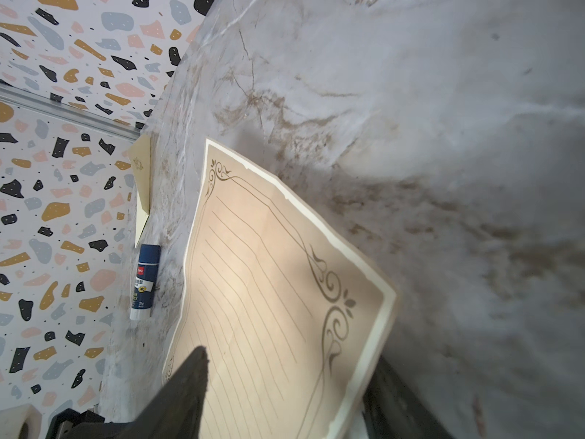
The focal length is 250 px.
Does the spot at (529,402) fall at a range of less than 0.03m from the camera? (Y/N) N.
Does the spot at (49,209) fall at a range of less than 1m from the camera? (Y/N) Y.
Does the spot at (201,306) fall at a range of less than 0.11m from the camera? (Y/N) N.
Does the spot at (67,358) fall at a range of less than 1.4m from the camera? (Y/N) Y.
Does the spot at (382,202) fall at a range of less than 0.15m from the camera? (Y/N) Y.
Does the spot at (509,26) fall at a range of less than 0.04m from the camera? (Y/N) N.
